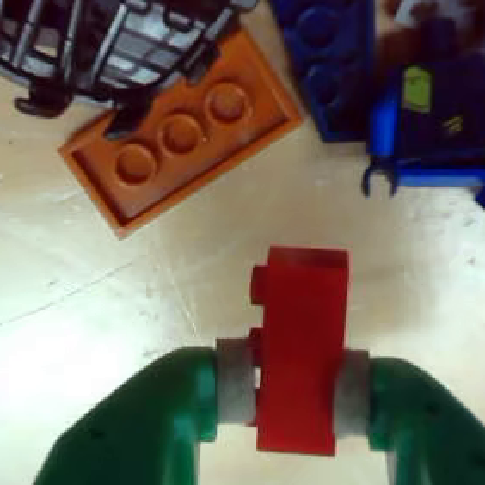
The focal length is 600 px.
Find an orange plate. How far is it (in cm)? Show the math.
Location: (203, 126)
Edges: (87, 193), (274, 73)
Apparent size = sqrt((274 - 87)^2 + (193 - 73)^2) = 222 px
Real size: about 5.4 cm
Depth = focal length * real size / apparent size = 600 * 5.4 / 222 = 14.6 cm
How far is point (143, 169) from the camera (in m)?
0.147
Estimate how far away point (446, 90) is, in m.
0.133
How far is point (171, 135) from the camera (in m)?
0.145
